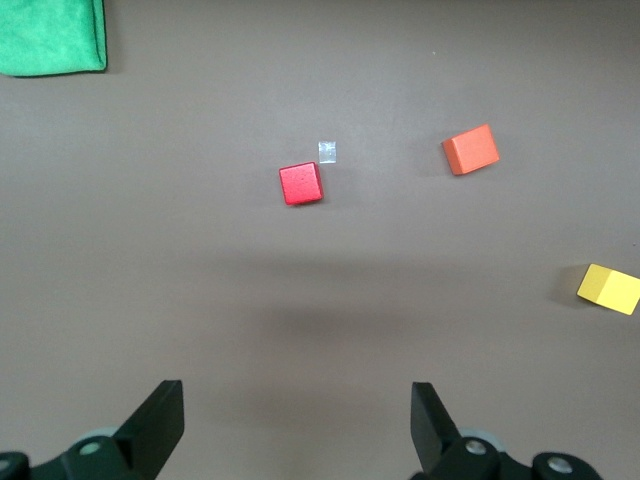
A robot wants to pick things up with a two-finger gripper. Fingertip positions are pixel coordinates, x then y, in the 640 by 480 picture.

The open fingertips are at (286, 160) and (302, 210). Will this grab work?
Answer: Yes

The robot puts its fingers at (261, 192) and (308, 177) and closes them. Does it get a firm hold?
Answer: No

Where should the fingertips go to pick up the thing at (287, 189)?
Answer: [[278, 189], [327, 178]]

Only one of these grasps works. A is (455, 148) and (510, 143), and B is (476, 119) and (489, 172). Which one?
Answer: B

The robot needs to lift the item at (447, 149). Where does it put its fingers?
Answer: [[464, 126], [478, 173]]

